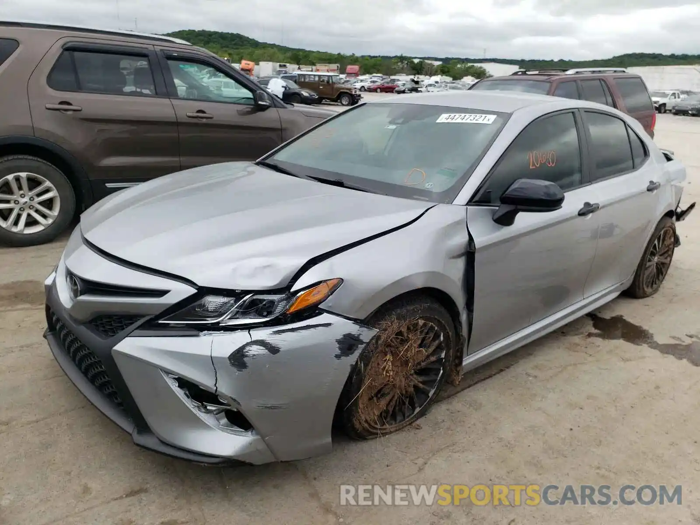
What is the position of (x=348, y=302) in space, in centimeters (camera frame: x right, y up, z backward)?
(-1, -15, -218)

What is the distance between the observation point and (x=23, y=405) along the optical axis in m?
2.70

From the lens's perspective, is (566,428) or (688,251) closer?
(566,428)

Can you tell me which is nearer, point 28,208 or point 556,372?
point 556,372

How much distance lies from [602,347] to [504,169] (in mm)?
1577

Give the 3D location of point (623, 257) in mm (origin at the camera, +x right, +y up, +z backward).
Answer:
(1854, 34, -3926)

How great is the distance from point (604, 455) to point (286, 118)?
4.43 metres

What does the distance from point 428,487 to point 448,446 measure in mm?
303

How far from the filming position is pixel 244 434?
6.87 ft

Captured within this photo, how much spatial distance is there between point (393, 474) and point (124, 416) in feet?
3.63

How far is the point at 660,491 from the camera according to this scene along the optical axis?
8.09 ft

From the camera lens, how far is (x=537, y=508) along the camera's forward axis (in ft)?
7.64

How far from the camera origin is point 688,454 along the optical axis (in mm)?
2721

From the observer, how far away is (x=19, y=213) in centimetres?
473

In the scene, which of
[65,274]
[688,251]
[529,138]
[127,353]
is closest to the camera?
[127,353]

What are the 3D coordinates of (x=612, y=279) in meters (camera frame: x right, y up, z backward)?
(1.78, -0.11, -3.93)

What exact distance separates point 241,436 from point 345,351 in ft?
1.58

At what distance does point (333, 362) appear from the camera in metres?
2.15

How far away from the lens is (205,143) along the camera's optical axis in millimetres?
5531

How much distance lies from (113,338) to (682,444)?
2.63 metres

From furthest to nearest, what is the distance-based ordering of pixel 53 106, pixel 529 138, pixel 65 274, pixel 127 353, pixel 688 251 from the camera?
pixel 688 251, pixel 53 106, pixel 529 138, pixel 65 274, pixel 127 353

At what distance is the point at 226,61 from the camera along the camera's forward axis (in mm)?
5875

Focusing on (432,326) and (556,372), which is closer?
(432,326)
